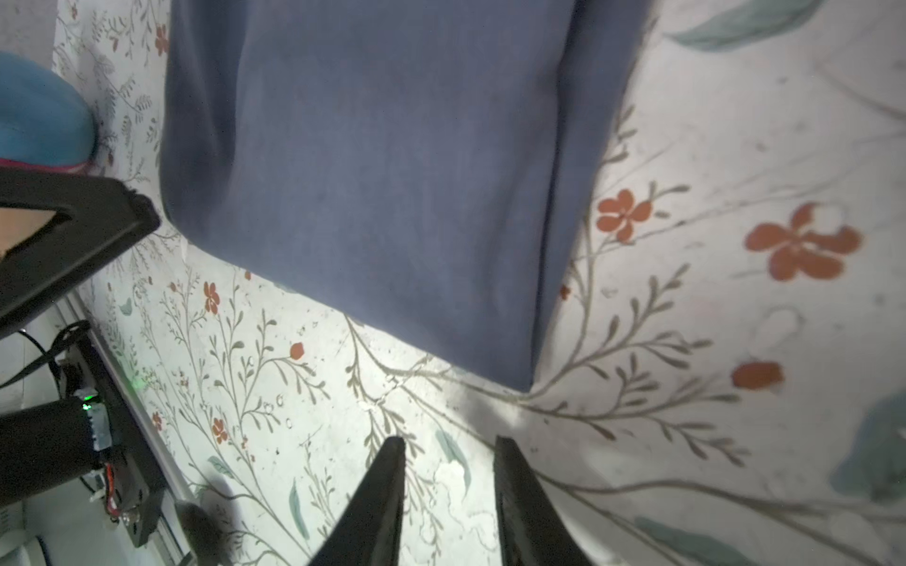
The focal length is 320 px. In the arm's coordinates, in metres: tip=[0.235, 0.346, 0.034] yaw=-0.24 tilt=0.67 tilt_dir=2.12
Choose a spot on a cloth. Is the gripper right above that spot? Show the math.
Cloth: pixel (385, 140)
Spot straight below the gripper: (477, 431)
Offset right in the image ≈ -0.022 m
Offset up in the image ≈ 0.090 m
Image right, in the arm's axes = (cos(yaw), sin(yaw)) = (cos(-0.24), sin(-0.24)) = (0.971, -0.238)
Image up, in the arm's axes = (-sin(yaw), cos(yaw)) = (0.238, 0.971)
Move = offset right · image right + offset up · image up = -0.022 · (0.971, -0.238) + 0.090 · (0.238, 0.971) = (0.000, 0.093) m
Target = tip + move = (0.235, 0.346) + (0.000, 0.093) = (0.235, 0.439) m
Distance to move = √(0.000² + 0.093²) = 0.093 m
Lined up (within 0.02 m)? 0.093 ≥ 0.02, so no
